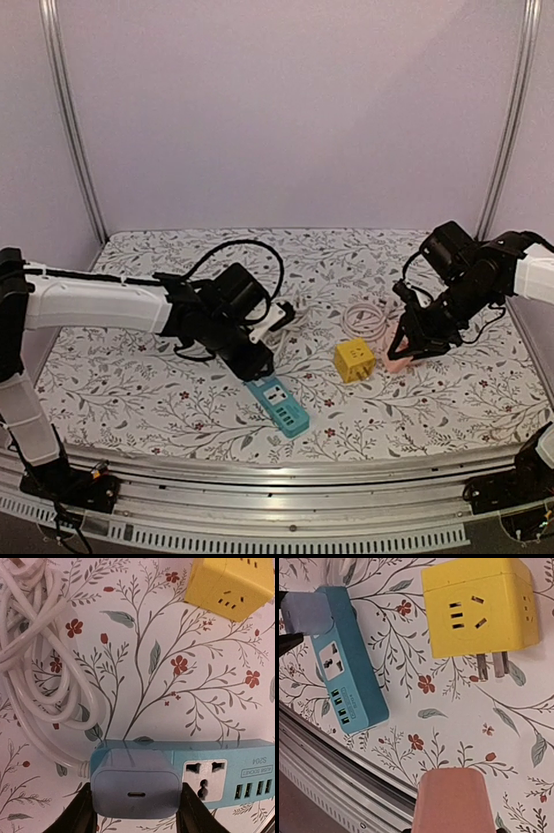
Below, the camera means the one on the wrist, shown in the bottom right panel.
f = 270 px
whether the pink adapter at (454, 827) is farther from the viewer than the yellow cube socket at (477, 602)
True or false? false
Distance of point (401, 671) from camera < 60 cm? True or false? true
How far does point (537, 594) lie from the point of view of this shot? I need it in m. 0.173 m
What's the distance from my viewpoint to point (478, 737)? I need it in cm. 22.9 cm
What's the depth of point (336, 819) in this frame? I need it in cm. 42.3 cm
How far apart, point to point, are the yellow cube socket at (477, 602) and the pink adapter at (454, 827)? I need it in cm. 11.8 cm
